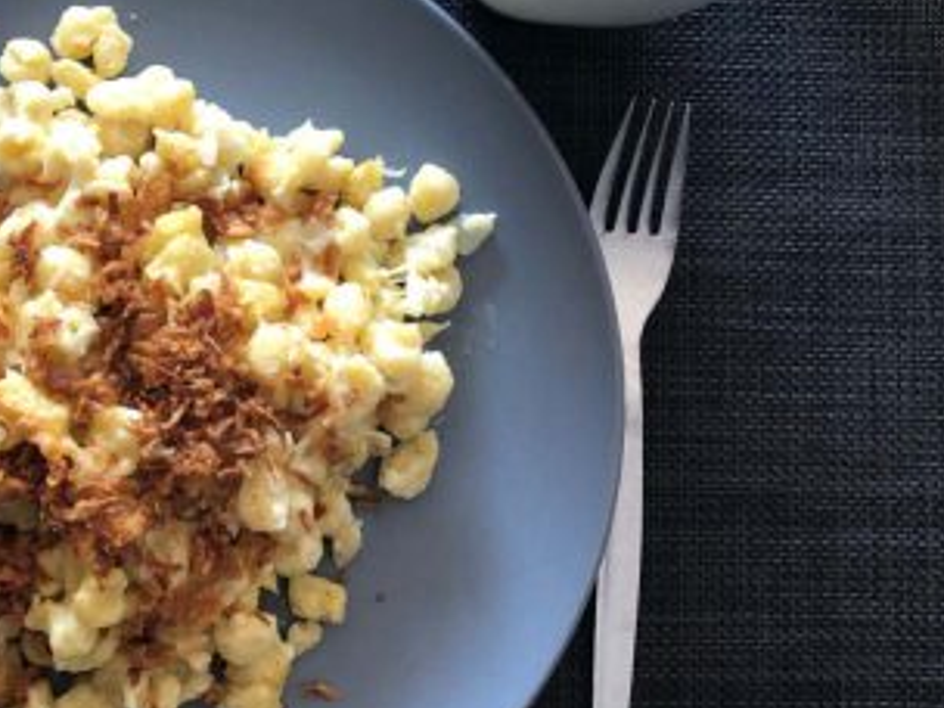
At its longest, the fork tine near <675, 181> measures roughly 3.7 centimetres.
